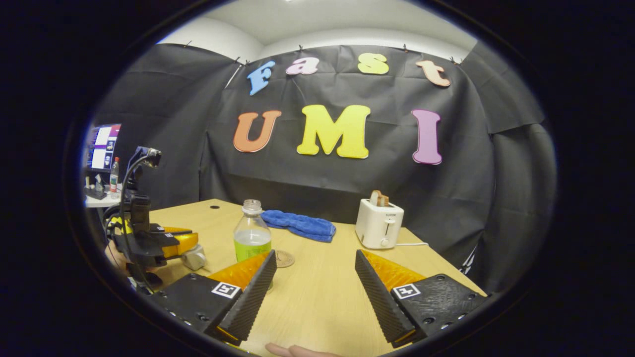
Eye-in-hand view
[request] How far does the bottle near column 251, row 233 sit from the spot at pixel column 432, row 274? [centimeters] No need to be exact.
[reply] 45
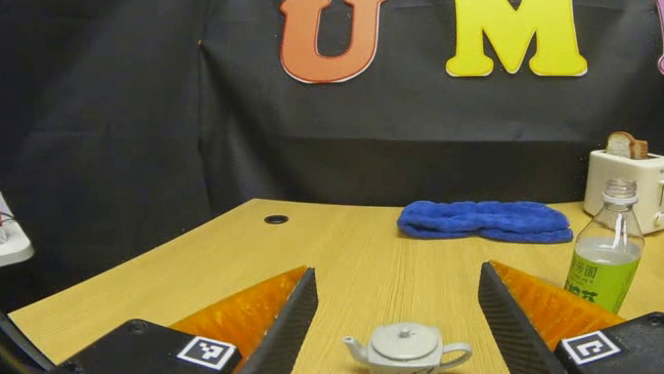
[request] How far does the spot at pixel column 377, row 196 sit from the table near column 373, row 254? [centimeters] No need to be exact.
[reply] 26
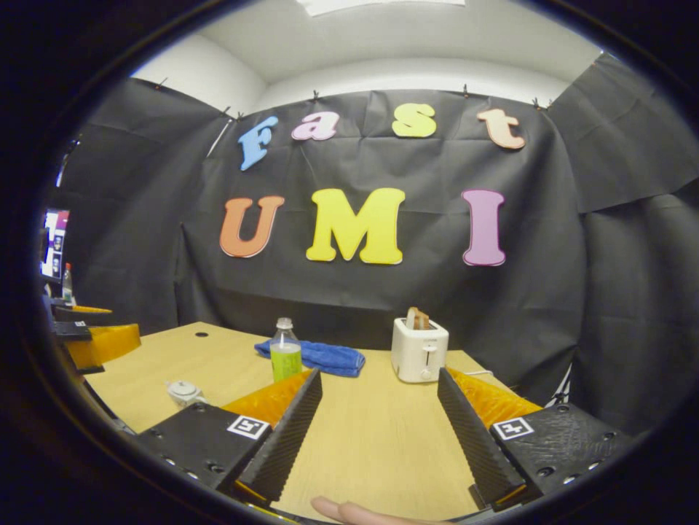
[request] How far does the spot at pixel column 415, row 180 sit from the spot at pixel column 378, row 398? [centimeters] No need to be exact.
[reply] 81
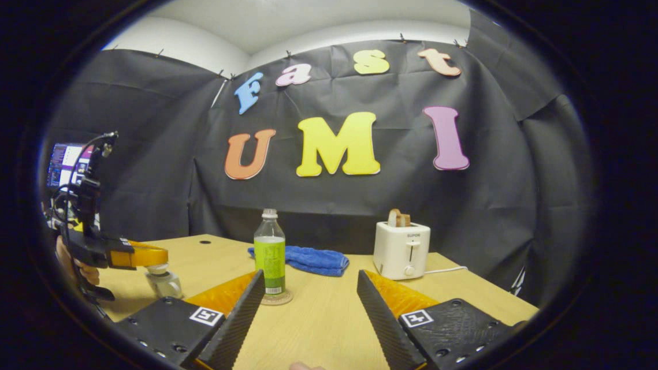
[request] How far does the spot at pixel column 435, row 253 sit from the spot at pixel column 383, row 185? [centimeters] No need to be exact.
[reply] 38
